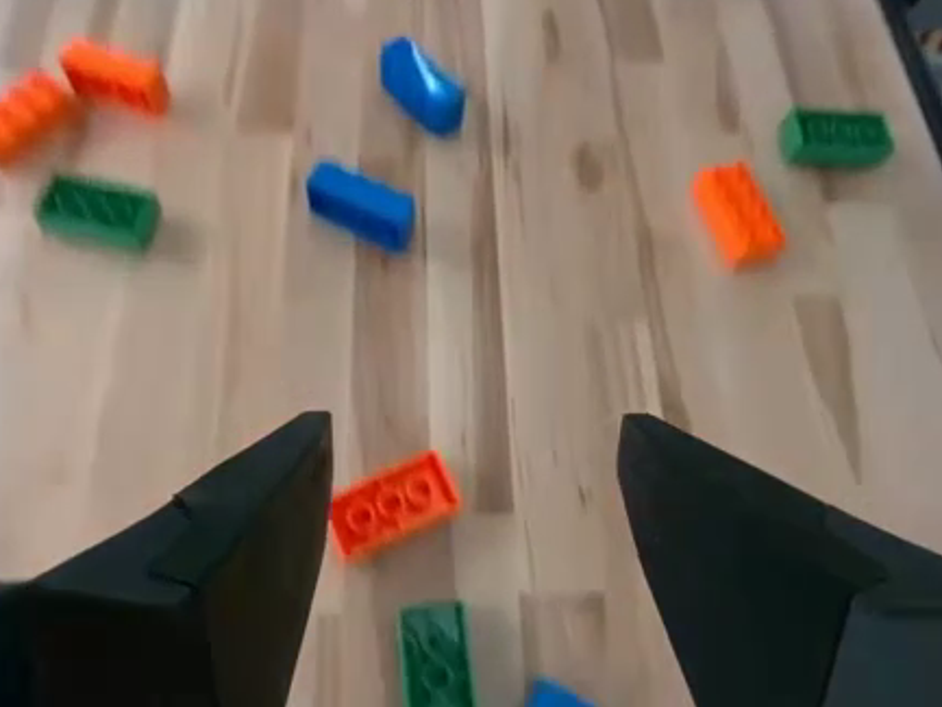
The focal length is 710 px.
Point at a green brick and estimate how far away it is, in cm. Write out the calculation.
Pixel: (434, 651)
Edge pixels: (402, 660), (469, 655)
Size in the image = sqrt((469 - 402)^2 + (660 - 655)^2) = 67 px
Physical size ≈ 3.1 cm
Depth = focal length * physical size / size in the image = 710 * 3.1 / 67 = 32.9 cm
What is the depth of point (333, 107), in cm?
48.1
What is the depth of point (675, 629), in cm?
9.0
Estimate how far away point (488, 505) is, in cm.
37.3
